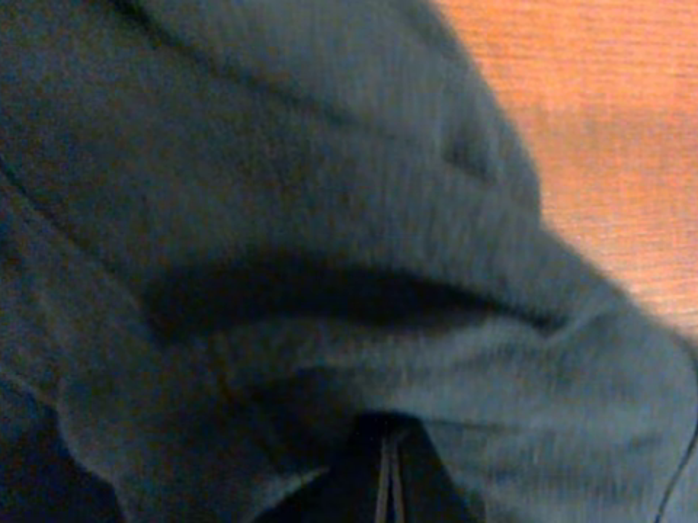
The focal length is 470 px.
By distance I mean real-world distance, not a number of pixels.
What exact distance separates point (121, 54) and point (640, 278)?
0.13 m

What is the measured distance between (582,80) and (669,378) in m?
0.08

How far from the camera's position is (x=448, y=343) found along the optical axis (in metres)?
0.10

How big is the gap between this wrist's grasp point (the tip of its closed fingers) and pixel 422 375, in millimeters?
13

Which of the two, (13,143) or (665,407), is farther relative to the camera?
(665,407)

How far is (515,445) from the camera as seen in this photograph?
0.365 feet

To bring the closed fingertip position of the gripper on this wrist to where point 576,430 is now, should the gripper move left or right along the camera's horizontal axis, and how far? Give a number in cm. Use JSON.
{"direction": "right", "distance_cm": 4.8}

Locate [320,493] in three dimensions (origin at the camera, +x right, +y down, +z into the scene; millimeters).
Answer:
(-4, 31, 63)

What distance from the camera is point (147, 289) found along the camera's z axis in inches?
3.90

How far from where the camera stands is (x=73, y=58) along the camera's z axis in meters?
0.09

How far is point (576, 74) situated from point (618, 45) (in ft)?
0.05

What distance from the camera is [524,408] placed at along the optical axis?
0.349ft

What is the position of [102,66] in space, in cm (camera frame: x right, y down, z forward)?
(-4.7, -3.7, 9.4)

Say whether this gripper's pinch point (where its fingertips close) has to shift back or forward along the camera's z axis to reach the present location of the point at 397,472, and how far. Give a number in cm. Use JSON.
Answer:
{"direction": "back", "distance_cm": 2.8}

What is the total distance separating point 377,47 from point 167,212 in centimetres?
5.4

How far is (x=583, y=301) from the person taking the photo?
0.11m

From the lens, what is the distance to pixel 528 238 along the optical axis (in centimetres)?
10.5

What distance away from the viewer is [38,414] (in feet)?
0.33

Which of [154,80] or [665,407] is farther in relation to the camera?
[665,407]

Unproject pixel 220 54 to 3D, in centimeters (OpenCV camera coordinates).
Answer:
(-2.5, -4.1, 9.6)

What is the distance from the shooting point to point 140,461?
0.325ft

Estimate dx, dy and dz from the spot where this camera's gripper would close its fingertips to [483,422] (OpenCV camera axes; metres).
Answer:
(0.023, 0.004, 0.013)

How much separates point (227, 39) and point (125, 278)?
0.05m

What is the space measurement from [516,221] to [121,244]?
0.08 m
